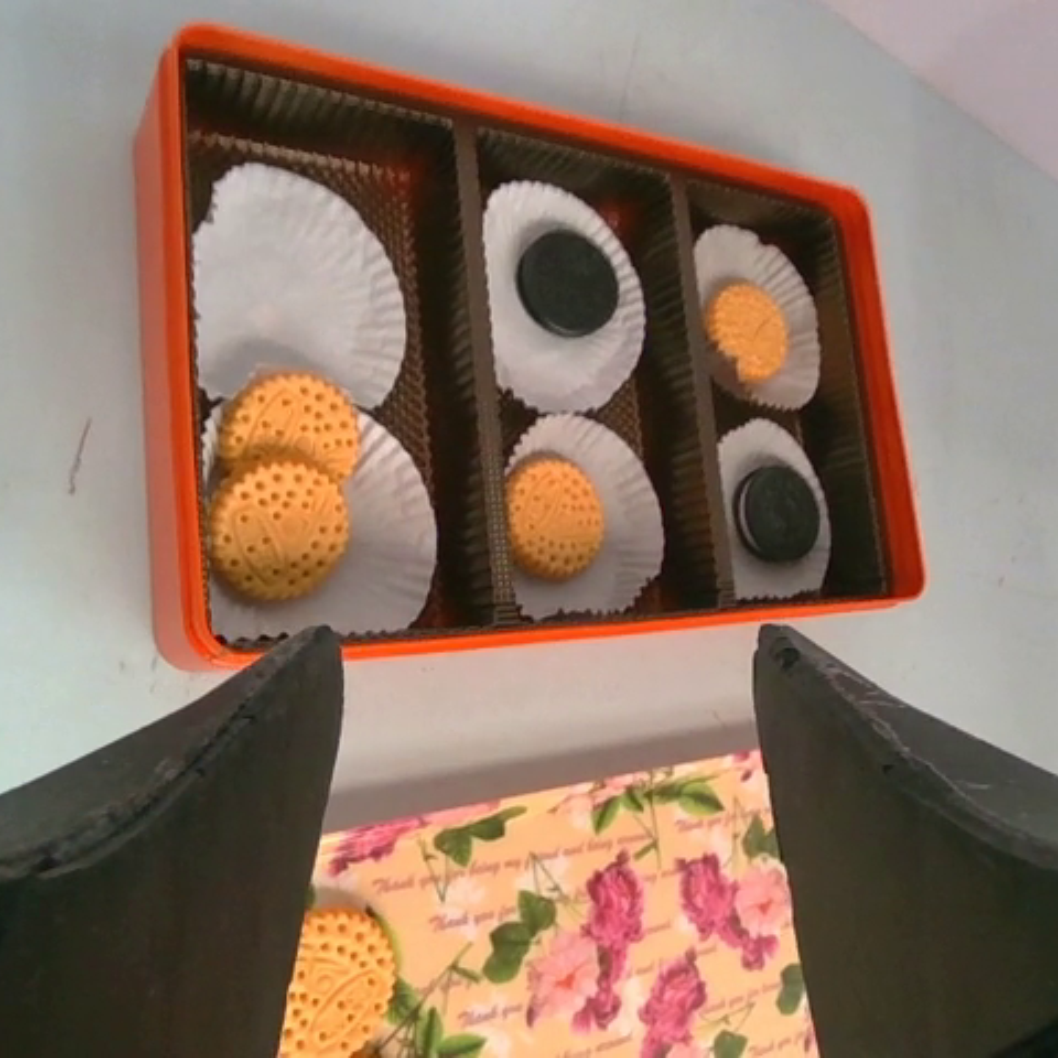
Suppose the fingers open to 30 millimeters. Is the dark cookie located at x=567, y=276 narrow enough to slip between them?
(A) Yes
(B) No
B
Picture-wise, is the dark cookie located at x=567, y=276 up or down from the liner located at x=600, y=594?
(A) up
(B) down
A
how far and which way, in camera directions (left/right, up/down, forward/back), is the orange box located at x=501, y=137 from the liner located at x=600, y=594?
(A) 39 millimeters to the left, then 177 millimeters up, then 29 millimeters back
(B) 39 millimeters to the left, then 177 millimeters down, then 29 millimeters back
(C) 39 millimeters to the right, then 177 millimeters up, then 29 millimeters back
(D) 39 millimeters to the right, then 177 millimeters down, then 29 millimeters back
A
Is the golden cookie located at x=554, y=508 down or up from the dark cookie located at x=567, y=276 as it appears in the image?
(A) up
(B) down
B
